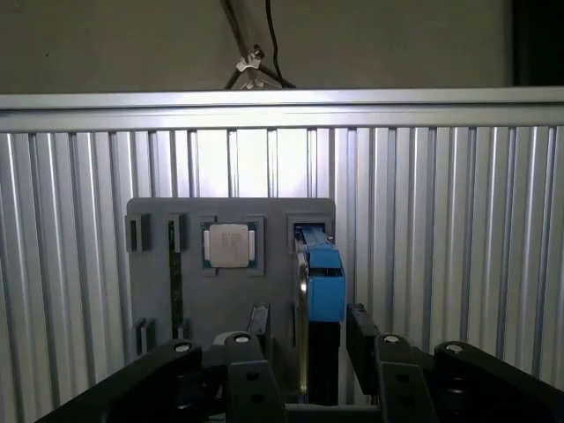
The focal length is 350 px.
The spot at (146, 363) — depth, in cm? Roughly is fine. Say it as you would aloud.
Ten centimetres.
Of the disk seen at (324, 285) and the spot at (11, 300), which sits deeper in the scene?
The spot at (11, 300).
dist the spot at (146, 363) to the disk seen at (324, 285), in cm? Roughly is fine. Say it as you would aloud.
Twelve centimetres.
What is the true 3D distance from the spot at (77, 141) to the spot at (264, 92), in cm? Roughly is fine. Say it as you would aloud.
Nineteen centimetres.
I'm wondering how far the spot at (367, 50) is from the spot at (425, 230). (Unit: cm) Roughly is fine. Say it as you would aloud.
Eighty-seven centimetres.
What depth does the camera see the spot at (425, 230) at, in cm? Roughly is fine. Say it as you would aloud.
Thirty-six centimetres.
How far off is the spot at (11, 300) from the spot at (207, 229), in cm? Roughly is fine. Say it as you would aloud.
Twenty-three centimetres.
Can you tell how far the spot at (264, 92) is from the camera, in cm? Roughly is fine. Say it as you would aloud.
Thirty-four centimetres.
